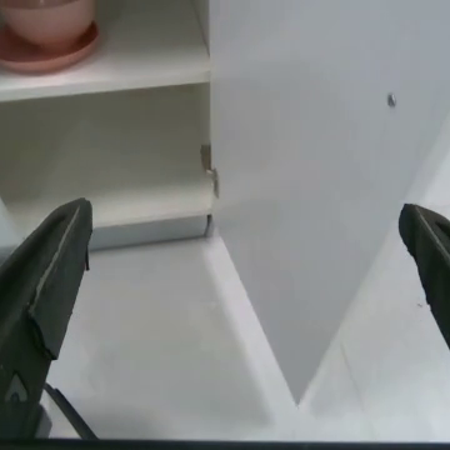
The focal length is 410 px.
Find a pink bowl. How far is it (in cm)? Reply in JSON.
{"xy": [49, 23], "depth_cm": 57.2}
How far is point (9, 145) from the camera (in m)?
0.90
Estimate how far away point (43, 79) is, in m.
0.57
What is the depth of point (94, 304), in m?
0.81
